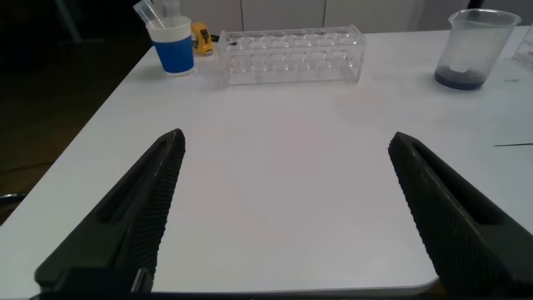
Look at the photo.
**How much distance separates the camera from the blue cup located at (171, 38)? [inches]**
18.2 inches.

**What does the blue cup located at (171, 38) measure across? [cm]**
6.4 centimeters.

